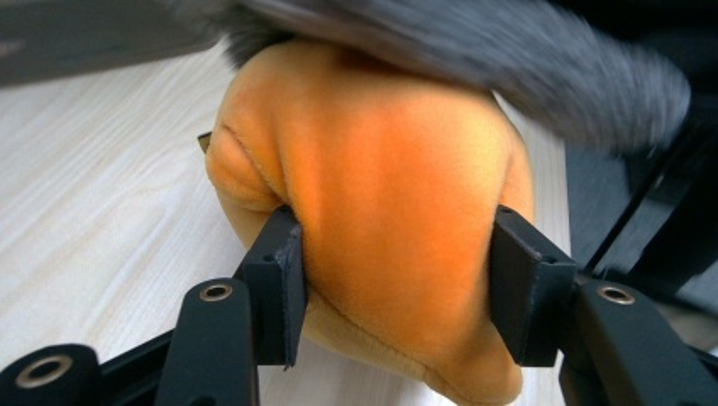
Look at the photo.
Which would the camera see as farther away: pixel (178, 63) or the orange plush at (380, 212)? -> Pixel (178, 63)
Which would the camera see as farther away: pixel (405, 247) or pixel (158, 136)? -> Pixel (158, 136)
Which would the camera see as farther away: pixel (134, 43) or pixel (129, 129)? -> Pixel (134, 43)
Which would the camera see as farther away: pixel (27, 276) or pixel (542, 34)? -> Pixel (27, 276)
How far is it from the orange plush at (380, 212) over to pixel (158, 136)? Roughly is fine. -> About 216 mm
I need the actual distance from pixel (129, 129) to pixel (27, 276), not the on-screen one. Roughly is fine. -> About 107 mm
Judging from the image, how far is pixel (178, 63) from pixel (134, 43)? Roughly is fine. -> About 37 mm
